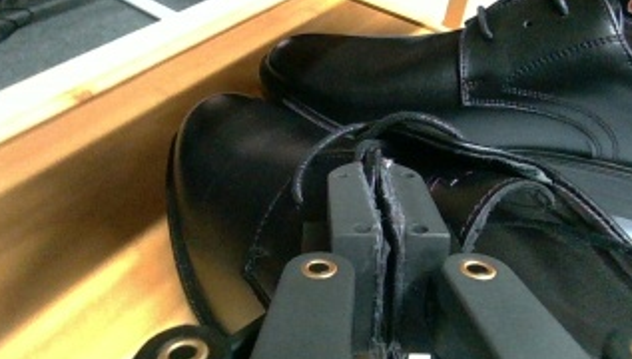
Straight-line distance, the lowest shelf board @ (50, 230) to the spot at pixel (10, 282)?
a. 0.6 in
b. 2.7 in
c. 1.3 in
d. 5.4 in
c
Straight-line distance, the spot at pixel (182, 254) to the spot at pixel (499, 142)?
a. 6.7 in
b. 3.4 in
a
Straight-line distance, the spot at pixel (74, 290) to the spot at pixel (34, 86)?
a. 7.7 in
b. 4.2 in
a
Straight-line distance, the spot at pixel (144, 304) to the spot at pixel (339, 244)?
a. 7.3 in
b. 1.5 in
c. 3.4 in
a
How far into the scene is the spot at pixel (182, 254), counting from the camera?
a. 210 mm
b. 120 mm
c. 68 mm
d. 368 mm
a
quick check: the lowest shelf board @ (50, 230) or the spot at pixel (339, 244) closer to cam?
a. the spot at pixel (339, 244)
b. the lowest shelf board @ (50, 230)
a
